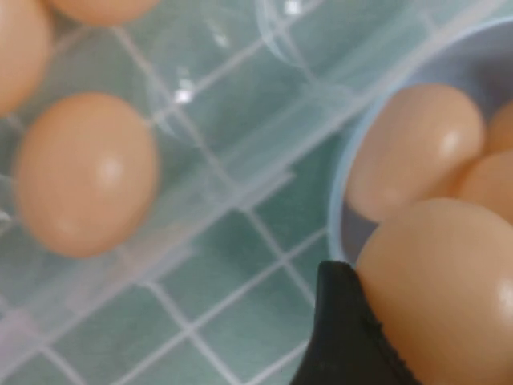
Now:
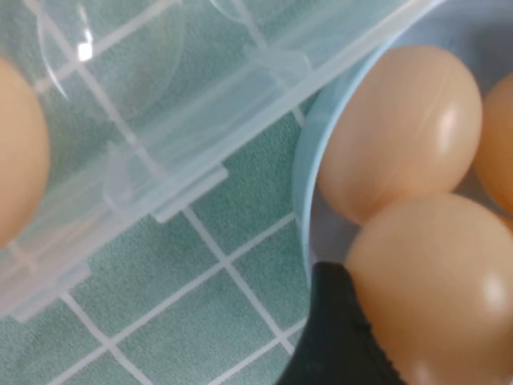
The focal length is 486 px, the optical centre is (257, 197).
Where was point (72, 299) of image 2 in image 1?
[159, 289]
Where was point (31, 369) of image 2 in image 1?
[127, 348]
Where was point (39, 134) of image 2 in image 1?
[155, 154]
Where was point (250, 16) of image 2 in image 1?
[304, 64]
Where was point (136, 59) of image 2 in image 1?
[218, 99]
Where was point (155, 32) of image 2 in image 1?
[232, 78]
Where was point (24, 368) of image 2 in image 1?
[122, 347]
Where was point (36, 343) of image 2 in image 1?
[133, 326]
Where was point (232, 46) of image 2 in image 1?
[290, 87]
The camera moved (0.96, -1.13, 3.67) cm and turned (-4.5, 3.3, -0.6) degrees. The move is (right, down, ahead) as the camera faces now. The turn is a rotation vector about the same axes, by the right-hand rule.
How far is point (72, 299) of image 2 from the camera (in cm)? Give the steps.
Match in image 1: (159, 289)
Lens distortion: small
With the camera's turn undone = (159, 289) rotated by (4.5, -3.3, 0.6) degrees = (130, 250)
Disparity in x = 130 − 72 = 58 px
Pixels from centre = 130 − 257 = -127 px
Depth = (focal length × move right − pixels from centre × move ahead) ÷ disparity = (486 × 0.96 − (-127) × 3.67) ÷ 58 = (466.56 − (-466.09)) ÷ 58 = 932.65 ÷ 58 = 16.1 cm
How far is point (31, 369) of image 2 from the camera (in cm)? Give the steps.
Match in image 1: (127, 348)
Lens distortion: small
With the camera's turn undone = (127, 348) rotated by (4.5, -3.3, 0.6) degrees = (98, 308)
Disparity in x = 98 − 31 = 67 px
Pixels from centre = 98 − 257 = -159 px
Depth = (focal length × move right − pixels from centre × move ahead) ÷ disparity = (486 × 0.96 − (-159) × 3.67) ÷ 67 = (466.56 − (-583.53)) ÷ 67 = 1050.09 ÷ 67 = 15.7 cm
